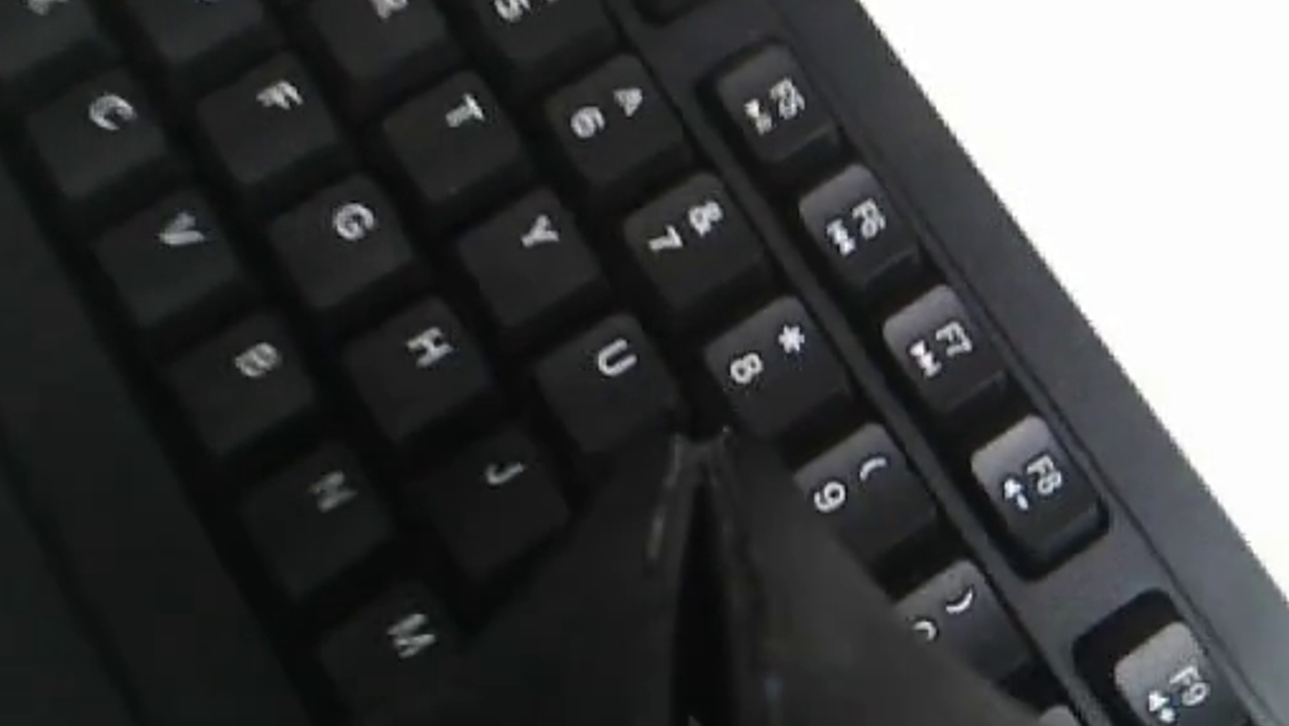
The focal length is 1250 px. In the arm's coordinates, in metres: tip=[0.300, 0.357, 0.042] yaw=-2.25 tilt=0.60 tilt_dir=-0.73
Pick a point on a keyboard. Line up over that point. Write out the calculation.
Keyboard: at (386, 123)
Where the gripper would land: (679, 584)
Error right in the picture ≈ -0.038 m
Error up in the picture ≈ 0.057 m
Picture right, in the arm's axes = (cos(yaw), sin(yaw)) = (cos(-2.25), sin(-2.25)) = (-0.628, -0.778)
Picture up, in the arm's axes = (-sin(yaw), cos(yaw)) = (0.778, -0.628)
Move = error right × picture right + error up × picture up = -0.038 × (-0.628, -0.778) + 0.057 × (0.778, -0.628) = (0.068, -0.006) m
Target = tip + move = (0.300, 0.357) + (0.068, -0.006) = (0.368, 0.351) m
Distance to move = √(0.068² + (-0.006)²) = 0.068 m
Already lined up (within 0.02 m)? 0.068 ≥ 0.02, so no
